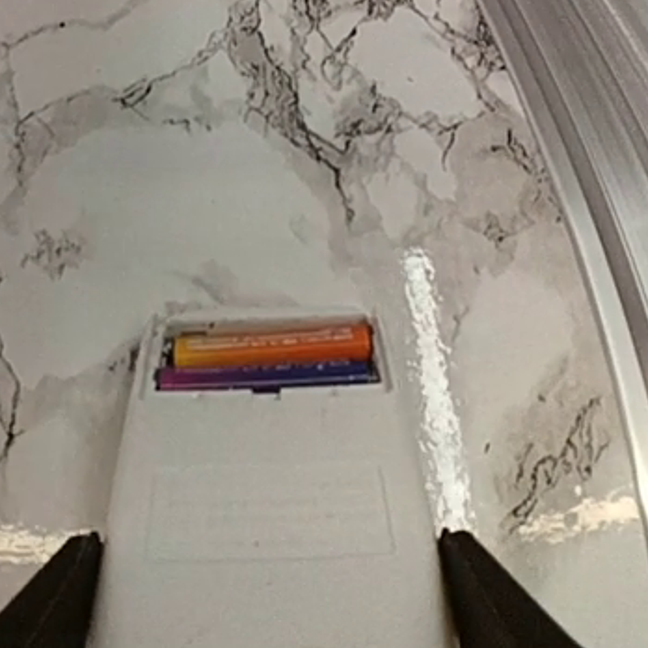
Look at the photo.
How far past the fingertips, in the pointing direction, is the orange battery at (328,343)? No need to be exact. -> 0.05 m
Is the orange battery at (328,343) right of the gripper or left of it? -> right
